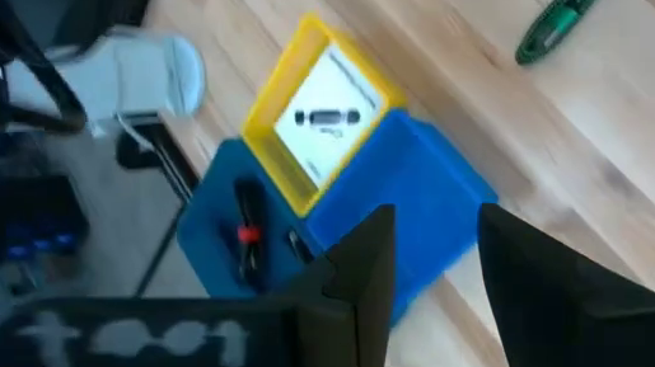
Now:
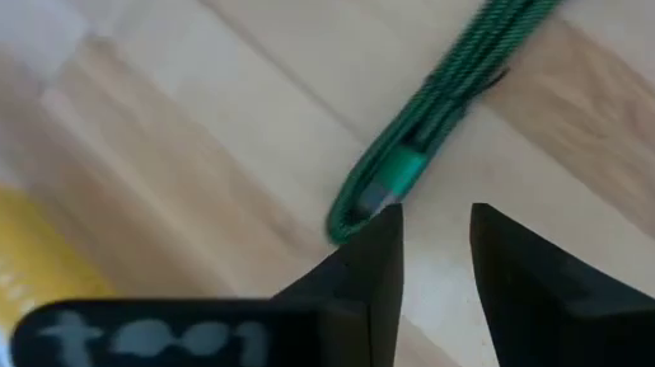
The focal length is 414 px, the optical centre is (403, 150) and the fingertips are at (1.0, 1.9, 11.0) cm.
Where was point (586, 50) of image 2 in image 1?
out of view
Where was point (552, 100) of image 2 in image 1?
out of view
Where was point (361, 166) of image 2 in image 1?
[539, 19]
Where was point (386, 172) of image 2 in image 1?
[554, 21]
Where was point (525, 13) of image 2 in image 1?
out of view
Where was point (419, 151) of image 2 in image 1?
[575, 9]
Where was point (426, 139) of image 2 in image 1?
[581, 1]
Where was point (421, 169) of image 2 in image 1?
[576, 19]
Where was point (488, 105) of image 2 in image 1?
out of view
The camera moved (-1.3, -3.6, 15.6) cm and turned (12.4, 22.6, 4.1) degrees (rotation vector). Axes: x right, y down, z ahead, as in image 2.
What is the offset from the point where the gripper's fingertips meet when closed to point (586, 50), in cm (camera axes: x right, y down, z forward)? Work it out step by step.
Same point in image 1: out of view, so can't triangulate
Depth ≈ 16.2 cm
Right of the camera = (x - centre x) * depth / focal length = (586 - 403) * 16.2 / 414 = 7.2 cm
Down from the camera = (y - centre y) * depth / focal length = (50 - 150) * 16.2 / 414 = -3.9 cm
From the fingertips = (right, down, depth) - fingertips = (7.2, -3.9, 16.2) - (1.0, 1.9, 11.0) = (6.2, -5.8, 5.2) cm
Between the fingers? no
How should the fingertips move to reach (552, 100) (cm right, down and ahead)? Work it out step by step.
Same point in image 1: out of view, so can't triangulate
Depth ≈ 16.3 cm
Right of the camera = (x - centre x) * depth / focal length = (552 - 403) * 16.3 / 414 = 5.9 cm
Down from the camera = (y - centre y) * depth / focal length = (100 - 150) * 16.3 / 414 = -2.0 cm
From the fingertips = (right, down, depth) - fingertips = (5.9, -2.0, 16.3) - (1.0, 1.9, 11.0) = (4.9, -3.9, 5.3) cm
Between the fingers? no
